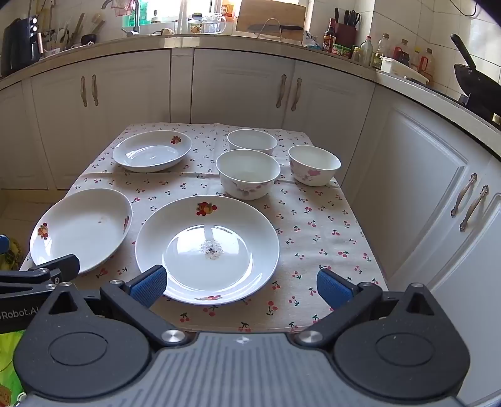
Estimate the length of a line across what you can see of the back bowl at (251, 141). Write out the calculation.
Physical span: about 11.0 cm
Opposite edges: (227, 136), (277, 144)
Apparent span = sqrt((277 - 227)^2 + (144 - 136)^2) = 51 px
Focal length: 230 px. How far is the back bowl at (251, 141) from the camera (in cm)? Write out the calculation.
Distance from the camera = focal length * physical span / apparent span = 230 * 11.0 / 51 = 49.6 cm
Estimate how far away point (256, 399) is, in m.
0.04
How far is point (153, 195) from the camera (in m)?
0.39
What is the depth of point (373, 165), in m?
0.85
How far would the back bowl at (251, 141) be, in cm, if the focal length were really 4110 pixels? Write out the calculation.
Distance from the camera = focal length * physical span / apparent span = 4110 * 11.0 / 51 = 886.5 cm
